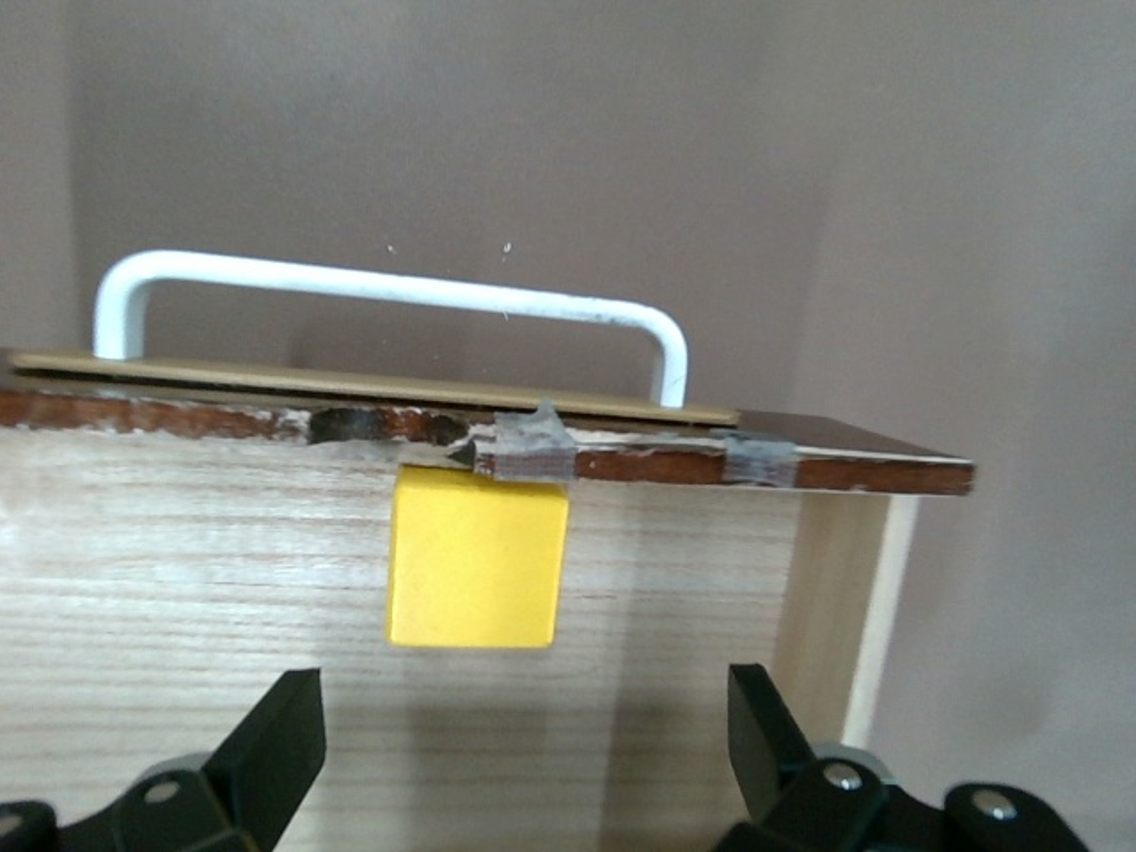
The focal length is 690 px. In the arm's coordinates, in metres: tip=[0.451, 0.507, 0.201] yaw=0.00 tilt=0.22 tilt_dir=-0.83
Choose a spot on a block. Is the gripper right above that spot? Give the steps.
Block: at (481, 556)
Where the gripper would land: (516, 614)
Offset right in the image ≈ -0.009 m
Offset up in the image ≈ 0.018 m
Image right, in the arm's axes = (cos(yaw), sin(yaw)) = (cos(0.00), sin(0.00)) = (1.000, 0.000)
Image up, in the arm's axes = (-sin(yaw), cos(yaw)) = (0.000, 1.000)
Move = offset right · image right + offset up · image up = -0.009 · (1.000, 0.000) + 0.018 · (0.000, 1.000) = (-0.009, 0.018) m
New position = tip + move = (0.451, 0.507) + (-0.009, 0.018) = (0.442, 0.525) m
Distance to move = √((-0.009)² + 0.018²) = 0.02012 m
Lined up (within 0.02 m)? 0.02012 ≥ 0.02, so no
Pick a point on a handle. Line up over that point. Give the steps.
Handle: at (393, 293)
Where the gripper would land: (516, 614)
Offset right in the image ≈ -0.029 m
Offset up in the image ≈ 0.086 m
Image right, in the arm's axes = (cos(yaw), sin(yaw)) = (cos(0.00), sin(0.00)) = (1.000, 0.000)
Image up, in the arm's axes = (-sin(yaw), cos(yaw)) = (0.000, 1.000)
Move = offset right · image right + offset up · image up = -0.029 · (1.000, 0.000) + 0.086 · (0.000, 1.000) = (-0.029, 0.086) m
New position = tip + move = (0.451, 0.507) + (-0.029, 0.086) = (0.422, 0.593) m
Distance to move = √((-0.029)² + 0.086²) = 0.091 m
Lined up to begin with (within 0.02 m)? 0.091 ≥ 0.02, so no
